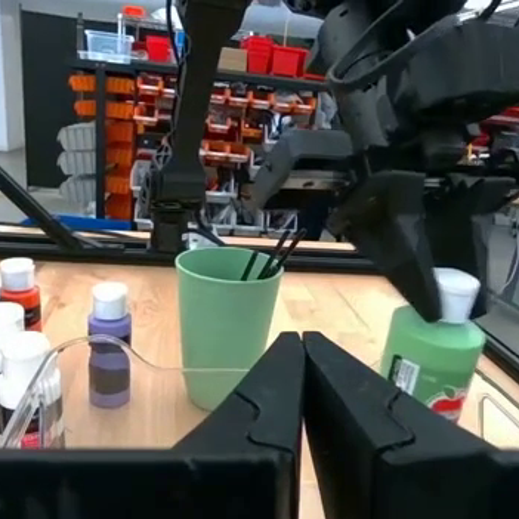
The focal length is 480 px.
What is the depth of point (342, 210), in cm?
27.7
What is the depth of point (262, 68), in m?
2.099
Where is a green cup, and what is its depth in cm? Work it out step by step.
Location: (225, 303)
Opposite edges: (180, 330), (269, 325)
Apparent size = sqrt((269 - 180)**2 + (330 - 325)**2) = 89 px
Real size ~ 7.0 cm
Distance from the camera = focal length * real size / apparent size = 480 * 7.0 / 89 = 37.8 cm
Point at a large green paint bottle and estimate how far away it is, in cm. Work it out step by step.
Location: (432, 349)
Opposite edges: (391, 322), (479, 353)
Apparent size = sqrt((479 - 391)**2 + (353 - 322)**2) = 93 px
Real size ~ 4.8 cm
Distance from the camera = focal length * real size / apparent size = 480 * 4.8 / 93 = 24.8 cm
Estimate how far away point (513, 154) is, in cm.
28.8
